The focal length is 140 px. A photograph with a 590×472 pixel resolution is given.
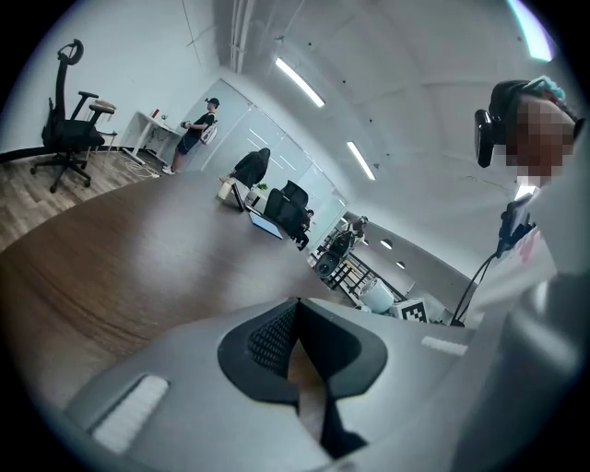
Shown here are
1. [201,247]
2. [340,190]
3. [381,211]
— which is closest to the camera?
[201,247]

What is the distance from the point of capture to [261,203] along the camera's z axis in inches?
133.77

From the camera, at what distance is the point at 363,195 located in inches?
195.99

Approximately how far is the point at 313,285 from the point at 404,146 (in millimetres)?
3866

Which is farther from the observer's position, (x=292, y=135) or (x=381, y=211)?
(x=381, y=211)

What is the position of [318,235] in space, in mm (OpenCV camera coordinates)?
(775, 140, 4910)

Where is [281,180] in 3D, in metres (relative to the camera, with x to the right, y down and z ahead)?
(-0.413, -1.402, 3.640)

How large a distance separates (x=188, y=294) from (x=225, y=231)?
11.04 inches

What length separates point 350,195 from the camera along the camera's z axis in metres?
4.837

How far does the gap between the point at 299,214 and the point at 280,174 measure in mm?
2636

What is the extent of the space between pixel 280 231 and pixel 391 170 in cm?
424.2

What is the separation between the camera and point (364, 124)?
9.060 ft

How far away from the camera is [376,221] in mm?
3946

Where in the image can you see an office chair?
(69,130)

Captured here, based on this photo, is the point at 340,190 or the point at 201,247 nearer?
the point at 201,247

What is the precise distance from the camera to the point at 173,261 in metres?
0.189

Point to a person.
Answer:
(198, 124)

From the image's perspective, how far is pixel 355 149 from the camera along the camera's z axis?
108.94 inches

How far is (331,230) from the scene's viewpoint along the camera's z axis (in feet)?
16.463
